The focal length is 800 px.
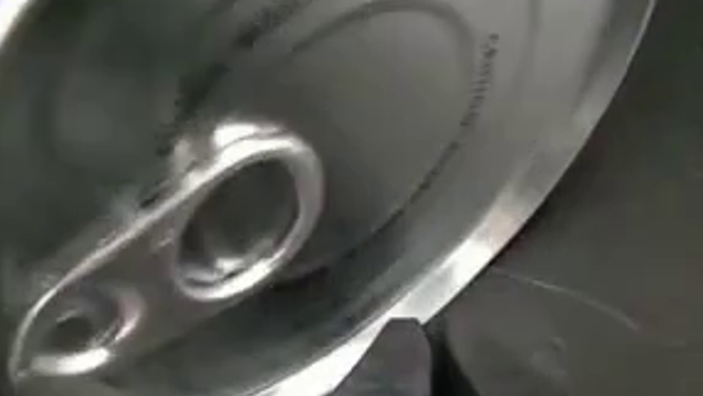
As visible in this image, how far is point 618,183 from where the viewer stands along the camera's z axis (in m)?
0.124

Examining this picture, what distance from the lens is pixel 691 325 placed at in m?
0.113

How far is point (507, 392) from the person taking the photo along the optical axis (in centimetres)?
8.0

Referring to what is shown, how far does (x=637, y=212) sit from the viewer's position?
121mm

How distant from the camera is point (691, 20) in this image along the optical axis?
5.17 inches

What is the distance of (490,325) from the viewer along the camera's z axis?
11.9 centimetres

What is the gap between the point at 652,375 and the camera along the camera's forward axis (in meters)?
0.111
